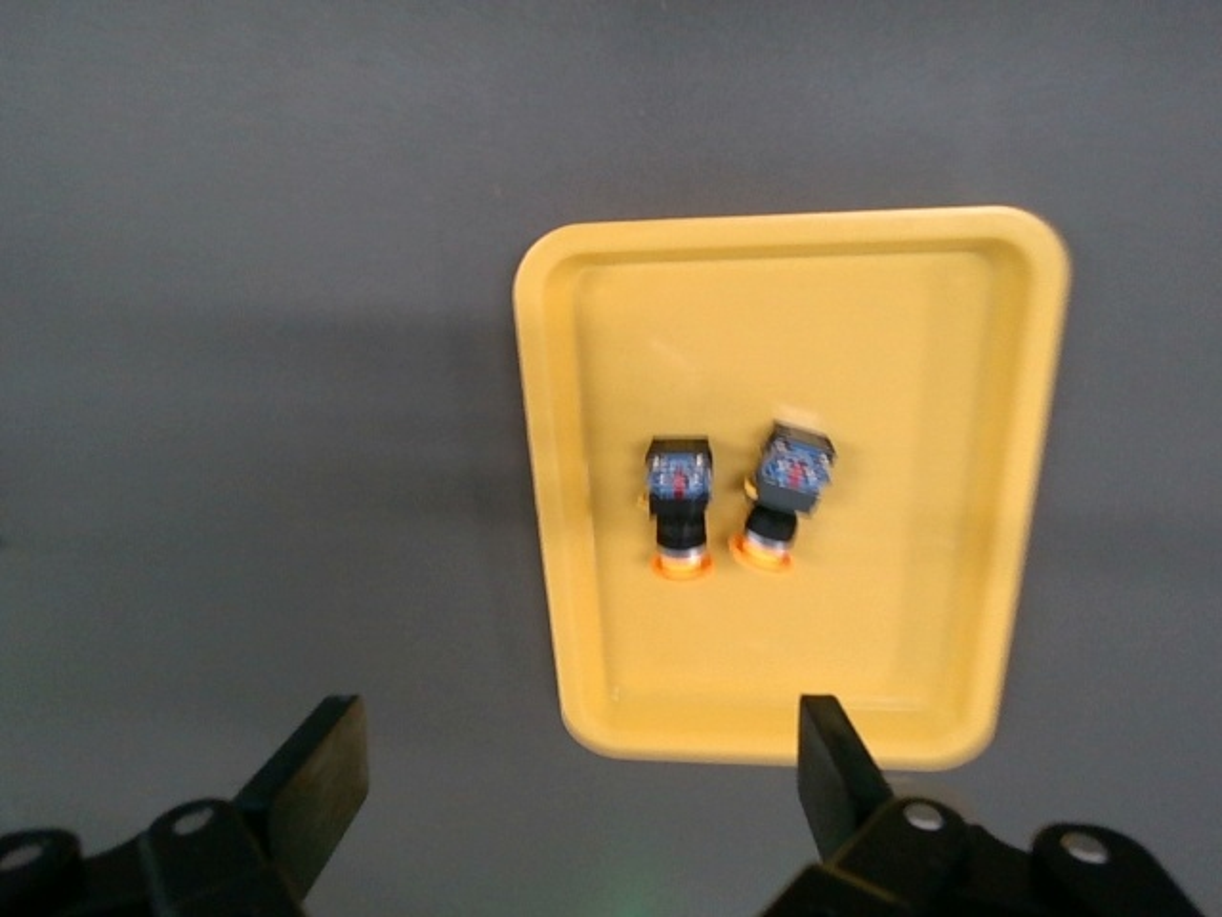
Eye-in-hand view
Confirm or deny: the yellow tray at pixel column 892, row 329 is wider than 5 inches.
(a) No
(b) Yes
(b)
